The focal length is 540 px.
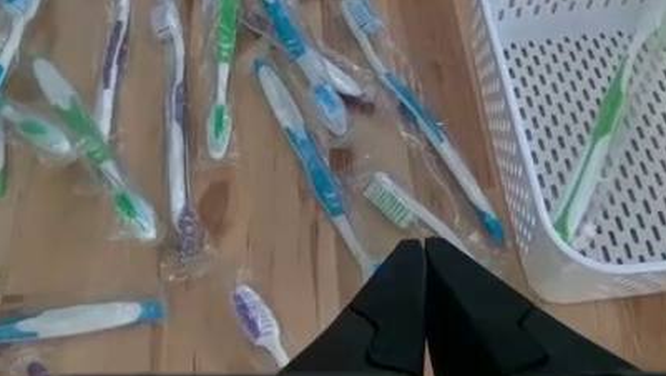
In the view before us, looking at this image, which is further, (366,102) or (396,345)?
(366,102)

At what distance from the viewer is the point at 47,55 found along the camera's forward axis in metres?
0.364

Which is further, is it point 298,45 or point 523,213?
point 298,45

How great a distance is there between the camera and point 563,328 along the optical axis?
0.066m

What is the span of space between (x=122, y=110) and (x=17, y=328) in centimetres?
13.1

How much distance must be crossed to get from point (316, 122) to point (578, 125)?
5.81 inches

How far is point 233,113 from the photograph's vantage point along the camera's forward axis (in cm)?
32.5

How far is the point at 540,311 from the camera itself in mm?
71

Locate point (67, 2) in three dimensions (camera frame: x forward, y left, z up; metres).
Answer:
(0.386, 0.184, 0.129)

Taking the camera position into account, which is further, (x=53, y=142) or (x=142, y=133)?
(x=142, y=133)

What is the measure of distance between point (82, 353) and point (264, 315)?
9.0cm

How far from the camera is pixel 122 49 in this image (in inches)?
14.04

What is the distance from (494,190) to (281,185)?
11.4cm

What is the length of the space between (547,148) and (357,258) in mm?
118

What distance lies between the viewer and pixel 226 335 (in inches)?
10.51

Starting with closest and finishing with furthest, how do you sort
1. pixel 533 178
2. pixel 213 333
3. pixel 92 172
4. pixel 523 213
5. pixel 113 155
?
pixel 533 178 → pixel 523 213 → pixel 213 333 → pixel 92 172 → pixel 113 155

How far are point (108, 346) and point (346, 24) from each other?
227mm

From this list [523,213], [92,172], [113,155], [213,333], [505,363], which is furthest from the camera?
[113,155]

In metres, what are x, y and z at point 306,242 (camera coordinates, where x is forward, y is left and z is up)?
(0.282, 0.013, -0.028)

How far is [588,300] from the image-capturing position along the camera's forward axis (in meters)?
0.243

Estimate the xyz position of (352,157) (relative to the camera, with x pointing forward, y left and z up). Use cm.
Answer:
(30.0, -1.2, 1.7)

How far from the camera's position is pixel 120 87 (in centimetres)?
34.5

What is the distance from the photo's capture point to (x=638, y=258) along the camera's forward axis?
250mm
